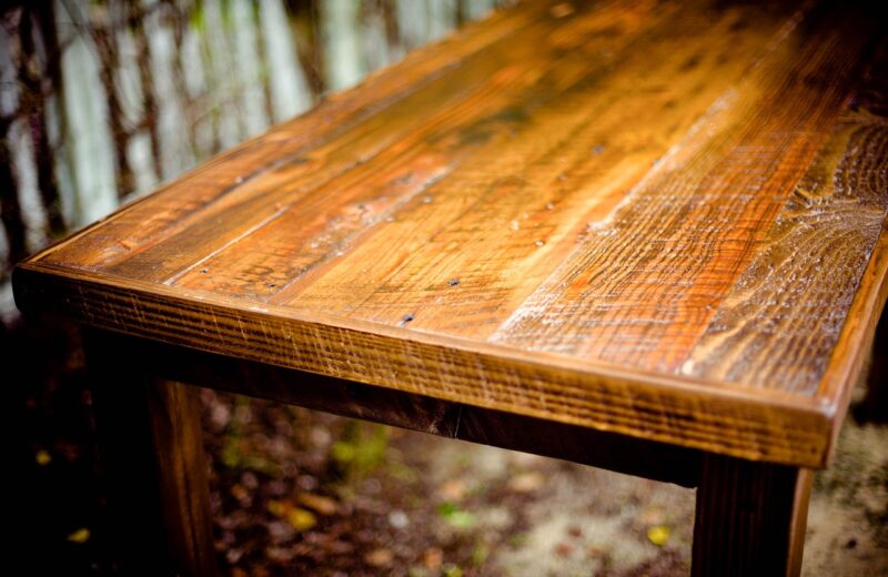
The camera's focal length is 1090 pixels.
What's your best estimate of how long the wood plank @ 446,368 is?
85.0 centimeters.

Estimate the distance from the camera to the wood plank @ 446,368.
112.5 centimeters.

